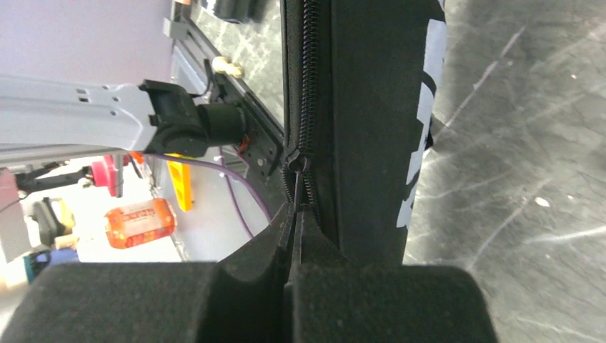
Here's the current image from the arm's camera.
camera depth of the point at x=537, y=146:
21 centimetres
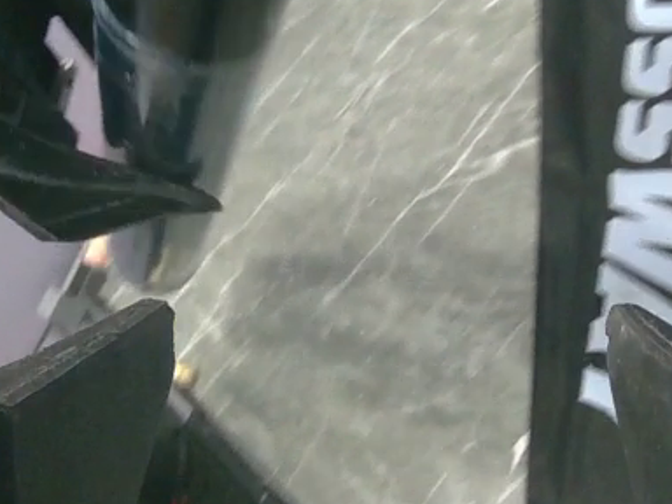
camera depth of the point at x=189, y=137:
31 centimetres
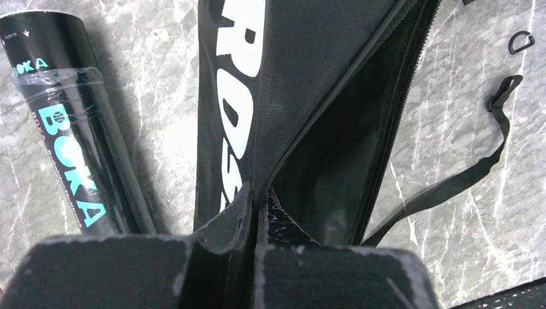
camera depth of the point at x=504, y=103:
30 centimetres
